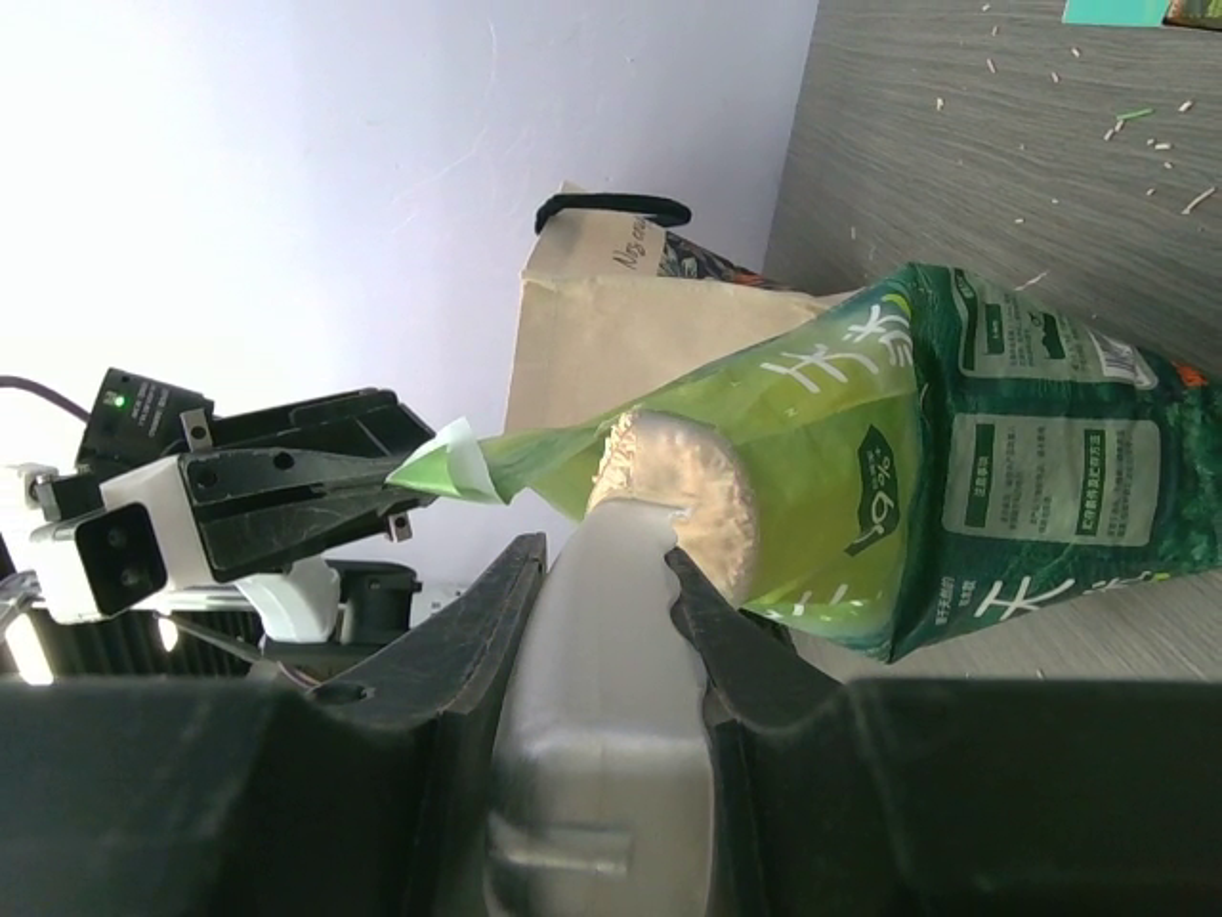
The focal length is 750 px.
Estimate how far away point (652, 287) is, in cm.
56.1
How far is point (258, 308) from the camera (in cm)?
84.6
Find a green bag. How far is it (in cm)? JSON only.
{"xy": [965, 459], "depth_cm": 26.7}
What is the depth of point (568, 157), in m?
0.792
